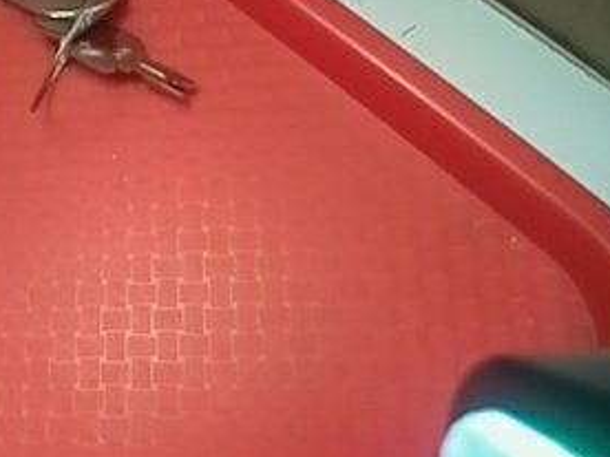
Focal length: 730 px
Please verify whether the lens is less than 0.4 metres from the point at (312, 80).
yes
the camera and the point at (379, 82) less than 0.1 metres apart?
no
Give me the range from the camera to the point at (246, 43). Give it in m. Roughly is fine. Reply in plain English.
The depth is 0.25 metres.
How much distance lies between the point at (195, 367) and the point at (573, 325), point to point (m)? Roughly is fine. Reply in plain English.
Around 0.12 metres.
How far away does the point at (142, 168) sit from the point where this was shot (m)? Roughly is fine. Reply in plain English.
Somewhere near 0.24 metres.
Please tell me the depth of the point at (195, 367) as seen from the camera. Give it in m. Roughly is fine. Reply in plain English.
About 0.22 metres from the camera.
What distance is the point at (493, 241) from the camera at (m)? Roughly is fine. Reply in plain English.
Looks like 0.24 metres.
